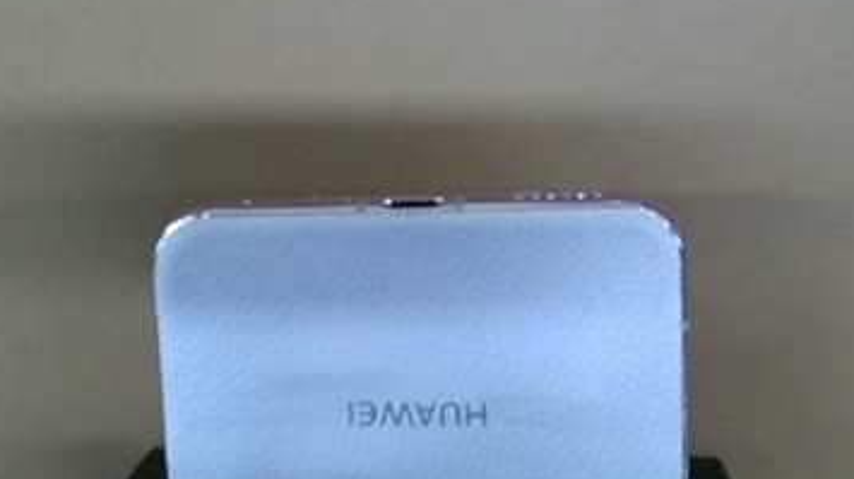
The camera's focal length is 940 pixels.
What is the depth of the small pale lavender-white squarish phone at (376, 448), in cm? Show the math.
True size ≈ 7.0 cm
Endpoints: (167, 448), (684, 448)
Size in pixels = 684 - 167 = 517 px
Distance = focal length · true size / size in pixels = 940 · 7.0 / 517 = 12.7 cm
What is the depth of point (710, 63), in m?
0.167
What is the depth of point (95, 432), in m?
0.173
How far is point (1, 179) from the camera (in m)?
0.166
